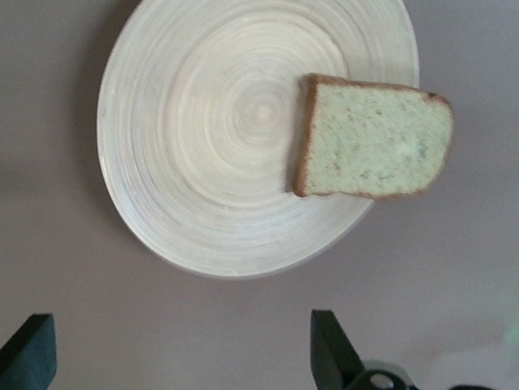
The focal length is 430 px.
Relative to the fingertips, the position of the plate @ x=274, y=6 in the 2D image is higher.
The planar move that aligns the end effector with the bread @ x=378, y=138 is 16.5 cm right and 5.9 cm up.
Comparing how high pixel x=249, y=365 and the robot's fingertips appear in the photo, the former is lower.
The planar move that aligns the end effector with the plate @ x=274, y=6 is 6.0 cm right and 16.8 cm up.
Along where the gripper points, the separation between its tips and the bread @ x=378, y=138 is 24.4 cm.
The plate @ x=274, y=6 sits 35.3 cm from the camera.
